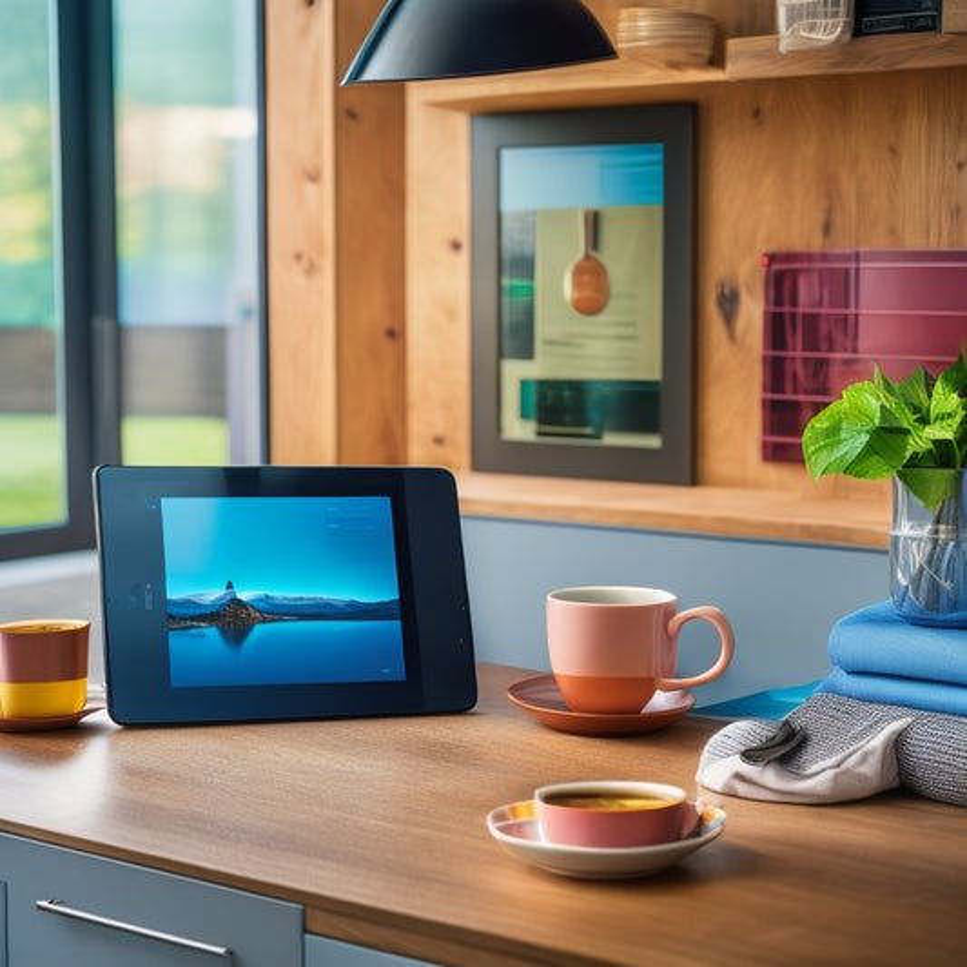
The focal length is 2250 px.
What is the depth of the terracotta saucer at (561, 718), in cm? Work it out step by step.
Edge pixels: (507, 689), (688, 711)
Physical span ≈ 12.4 cm
Apparent span = √((688 - 507)² + (711 - 689)²) = 182 px
Depth = focal length · physical span / apparent span = 2250 · 12.4 / 182 = 153.3 cm
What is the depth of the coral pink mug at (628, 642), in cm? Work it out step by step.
Edge pixels: (547, 650), (734, 650)
Physical span ≈ 12.4 cm
Apparent span = 734 - 547 = 187 px
Depth = focal length · physical span / apparent span = 2250 · 12.4 / 187 = 149.2 cm
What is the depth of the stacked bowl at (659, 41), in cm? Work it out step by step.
Edge pixels: (616, 30), (715, 42)
Physical span ≈ 11.7 cm
Apparent span = √((715 - 616)² + (42 - 30)²) = 100 px
Depth = focal length · physical span / apparent span = 2250 · 11.7 / 100 = 263.2 cm
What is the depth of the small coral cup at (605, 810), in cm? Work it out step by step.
Edge pixels: (535, 814), (699, 814)
Physical span ≈ 9.0 cm
Apparent span = 699 - 535 = 164 px
Depth = focal length · physical span / apparent span = 2250 · 9.0 / 164 = 123.5 cm
